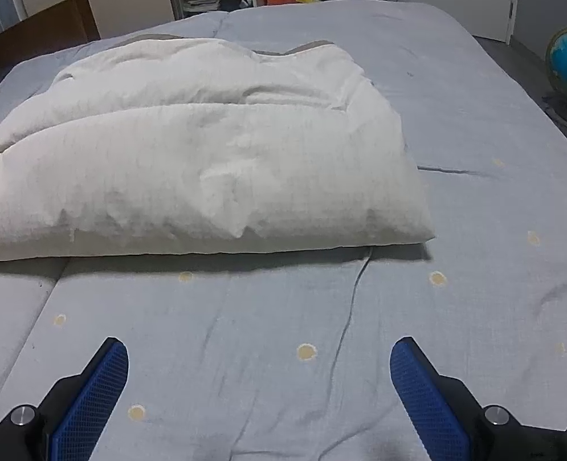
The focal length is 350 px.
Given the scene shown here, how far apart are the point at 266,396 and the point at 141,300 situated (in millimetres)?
123

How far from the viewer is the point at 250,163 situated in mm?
251

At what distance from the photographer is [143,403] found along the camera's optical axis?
0.20 m

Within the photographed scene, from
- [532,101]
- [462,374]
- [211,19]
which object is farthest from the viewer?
[211,19]

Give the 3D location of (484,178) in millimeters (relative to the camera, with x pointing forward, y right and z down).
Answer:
(321, 210, -57)

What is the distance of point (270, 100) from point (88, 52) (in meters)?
0.95

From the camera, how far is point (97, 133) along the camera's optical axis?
252 mm

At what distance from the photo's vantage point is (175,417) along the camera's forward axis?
19.1 centimetres

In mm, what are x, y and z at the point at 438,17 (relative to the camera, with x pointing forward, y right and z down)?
(726, 408, -553)

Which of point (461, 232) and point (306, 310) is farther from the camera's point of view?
point (461, 232)

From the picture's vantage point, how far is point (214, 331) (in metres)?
0.23

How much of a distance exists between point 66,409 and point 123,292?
208 mm

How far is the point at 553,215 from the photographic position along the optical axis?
27.8cm

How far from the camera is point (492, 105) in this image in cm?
42.9

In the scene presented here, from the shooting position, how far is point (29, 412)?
5.9cm

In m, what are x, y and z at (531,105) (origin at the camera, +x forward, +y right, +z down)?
(0.433, 0.400, -0.205)

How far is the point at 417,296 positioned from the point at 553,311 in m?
0.12

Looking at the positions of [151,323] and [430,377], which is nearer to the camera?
[430,377]

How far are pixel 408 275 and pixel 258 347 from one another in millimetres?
122

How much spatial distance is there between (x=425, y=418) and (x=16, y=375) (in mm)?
292

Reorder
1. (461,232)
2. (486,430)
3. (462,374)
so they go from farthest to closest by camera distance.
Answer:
(461,232)
(462,374)
(486,430)

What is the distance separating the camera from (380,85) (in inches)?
18.60

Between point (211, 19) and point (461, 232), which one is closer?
point (461, 232)
